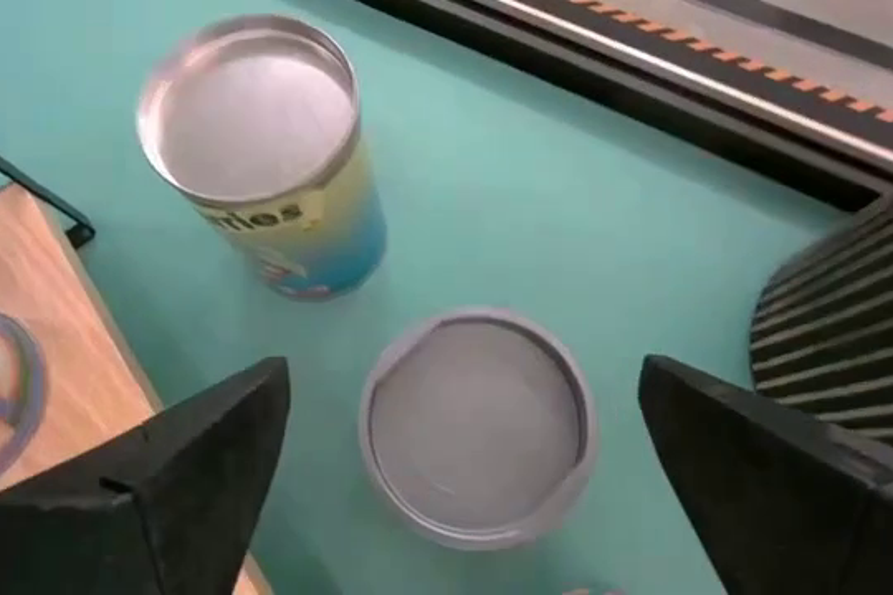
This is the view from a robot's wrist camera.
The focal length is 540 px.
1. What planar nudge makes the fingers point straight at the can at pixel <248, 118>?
Left 6.7 centimetres, up 4.9 centimetres
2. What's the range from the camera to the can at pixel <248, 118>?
Approximately 16.8 centimetres
